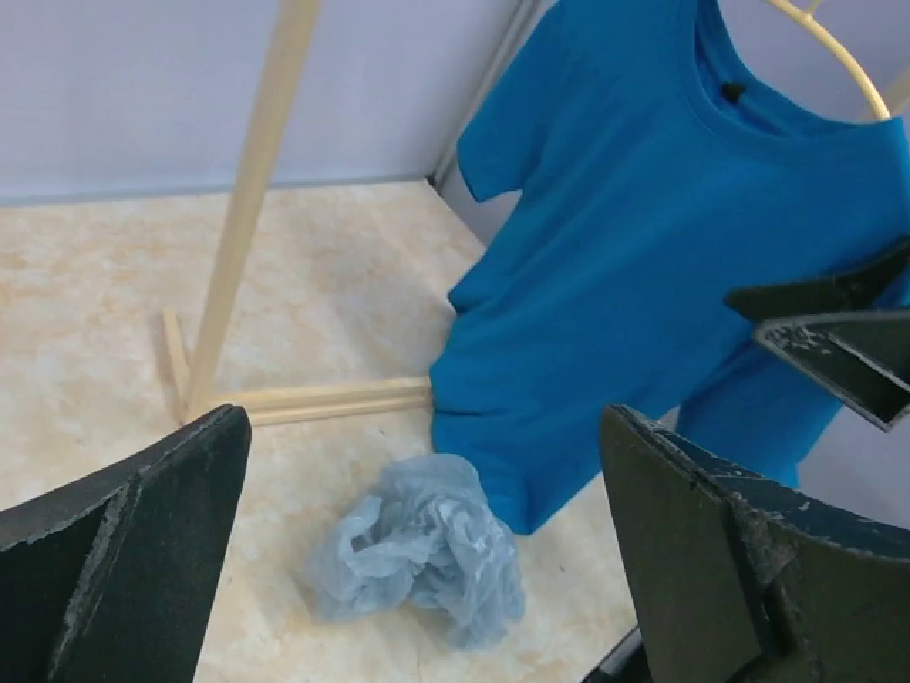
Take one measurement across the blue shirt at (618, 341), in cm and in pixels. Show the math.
Physical size ≈ 45.7 cm
Edges: (530, 533), (745, 66)
Size in pixels = √((745 − 530)² + (533 − 66)²) = 514 px
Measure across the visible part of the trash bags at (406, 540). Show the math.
Physical size ≈ 15.0 cm
Edges: (335, 525), (517, 565)
Size in pixels = √((517 − 335)² + (565 − 525)²) = 186 px
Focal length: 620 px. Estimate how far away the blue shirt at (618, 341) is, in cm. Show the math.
Depth = focal length × physical size / size in pixels = 620 × 45.7 / 514 = 55.1 cm
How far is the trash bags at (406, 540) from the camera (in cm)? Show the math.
Depth = focal length × physical size / size in pixels = 620 × 15.0 / 186 = 50.0 cm
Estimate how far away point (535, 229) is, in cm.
64.2
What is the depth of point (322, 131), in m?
0.88
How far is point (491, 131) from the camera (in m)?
0.67
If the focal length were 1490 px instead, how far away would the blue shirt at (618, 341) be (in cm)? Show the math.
Depth = focal length × physical size / size in pixels = 1490 × 45.7 / 514 = 132.5 cm
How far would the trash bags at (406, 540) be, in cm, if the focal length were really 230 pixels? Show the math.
Depth = focal length × physical size / size in pixels = 230 × 15.0 / 186 = 18.5 cm
